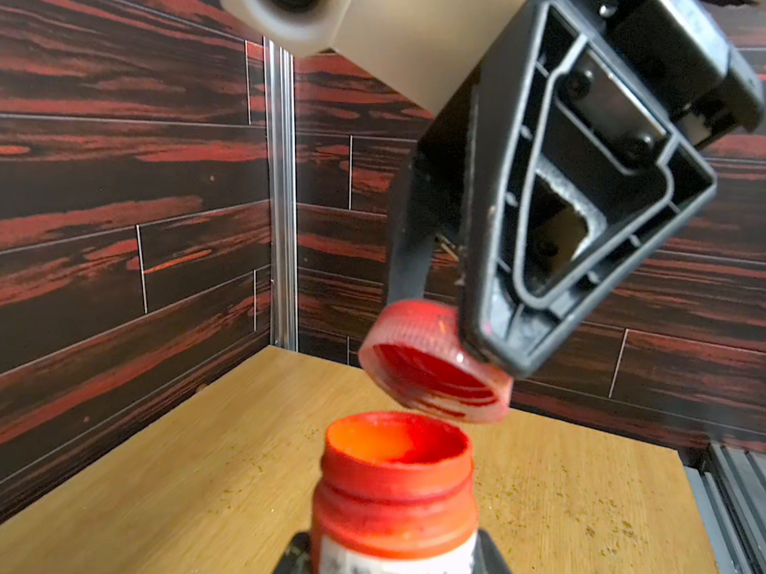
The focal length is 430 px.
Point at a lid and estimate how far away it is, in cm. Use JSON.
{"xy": [415, 359], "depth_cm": 9.0}
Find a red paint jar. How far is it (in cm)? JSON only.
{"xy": [394, 512], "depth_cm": 7.1}
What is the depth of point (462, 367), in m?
0.086
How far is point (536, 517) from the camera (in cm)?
49.0
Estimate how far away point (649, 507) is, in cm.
51.5
